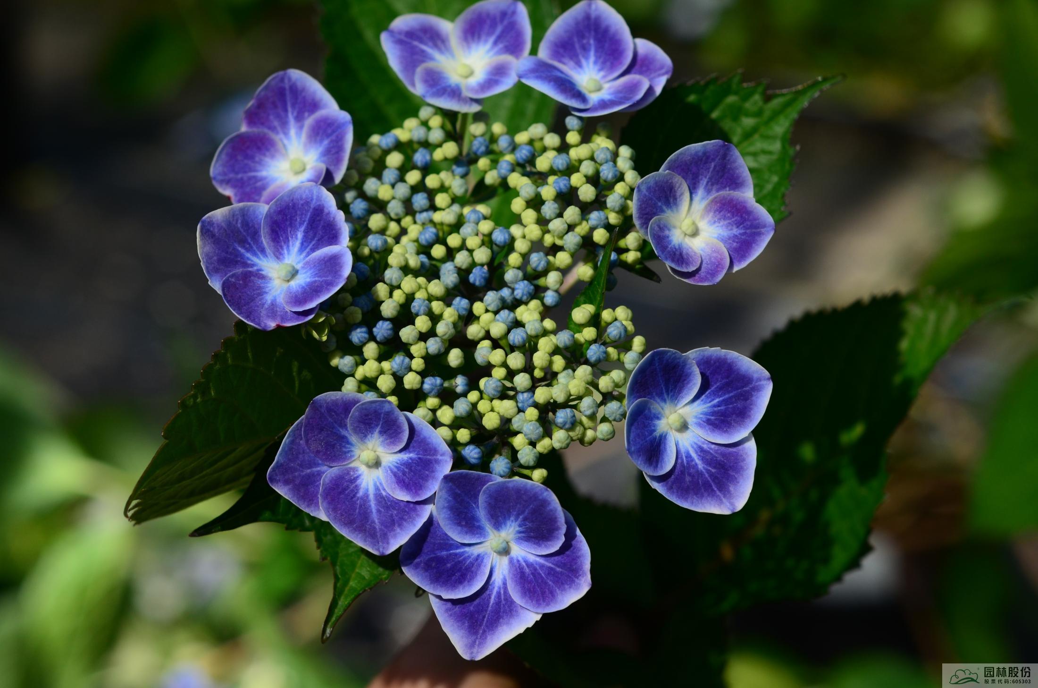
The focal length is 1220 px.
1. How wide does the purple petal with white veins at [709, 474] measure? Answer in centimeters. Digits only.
2.3
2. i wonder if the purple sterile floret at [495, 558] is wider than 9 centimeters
No.
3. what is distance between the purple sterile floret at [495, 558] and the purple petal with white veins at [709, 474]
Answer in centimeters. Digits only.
4.8
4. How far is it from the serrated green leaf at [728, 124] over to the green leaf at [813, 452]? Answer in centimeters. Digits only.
8.6
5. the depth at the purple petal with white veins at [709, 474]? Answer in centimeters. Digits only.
25.7
